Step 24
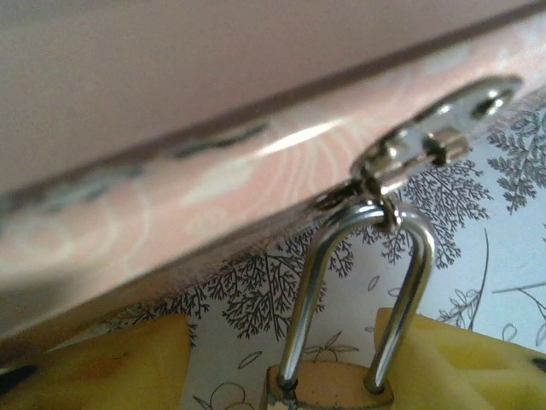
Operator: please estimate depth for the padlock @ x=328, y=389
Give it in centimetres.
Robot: 8.2 cm from the camera.
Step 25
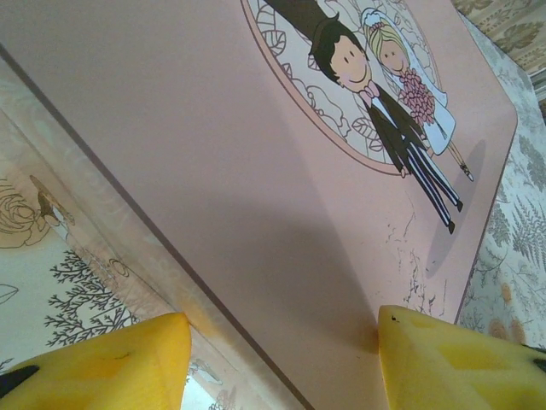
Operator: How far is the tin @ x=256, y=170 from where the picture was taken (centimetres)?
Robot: Looks like 8.5 cm.
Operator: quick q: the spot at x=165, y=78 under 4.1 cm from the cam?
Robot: No
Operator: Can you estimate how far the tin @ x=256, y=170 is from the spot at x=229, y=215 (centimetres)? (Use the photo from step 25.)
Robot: About 1.5 cm.
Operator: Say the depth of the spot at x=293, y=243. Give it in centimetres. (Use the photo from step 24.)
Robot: It's roughly 10.9 cm from the lens.
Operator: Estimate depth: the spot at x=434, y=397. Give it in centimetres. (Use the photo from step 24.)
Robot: Approximately 6.1 cm.
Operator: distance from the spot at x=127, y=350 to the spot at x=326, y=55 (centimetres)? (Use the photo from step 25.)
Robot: Close to 10.8 cm.
